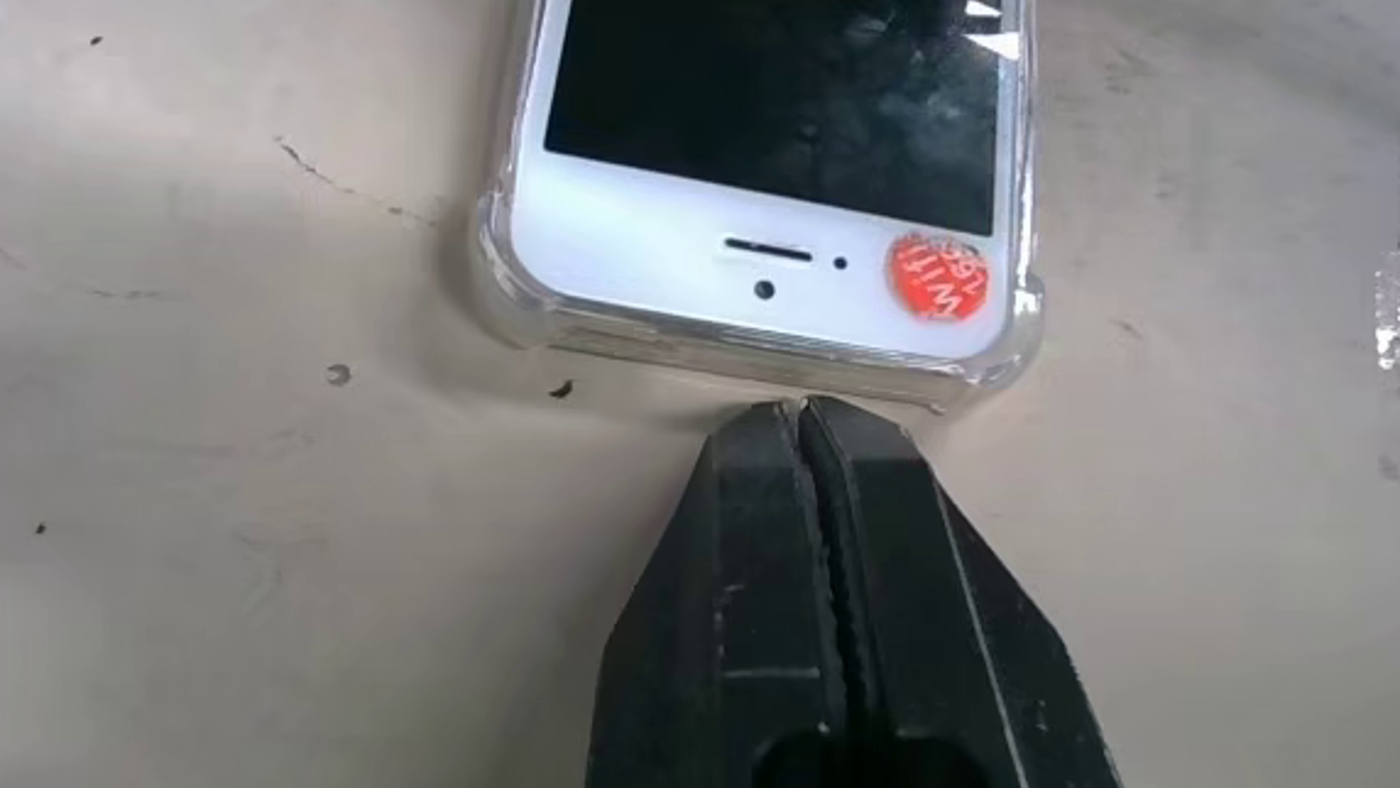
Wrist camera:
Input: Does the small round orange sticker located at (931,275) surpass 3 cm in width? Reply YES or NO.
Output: NO
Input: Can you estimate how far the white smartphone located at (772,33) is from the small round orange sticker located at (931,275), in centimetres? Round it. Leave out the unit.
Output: 3
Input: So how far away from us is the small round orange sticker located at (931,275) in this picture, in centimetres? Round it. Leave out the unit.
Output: 10
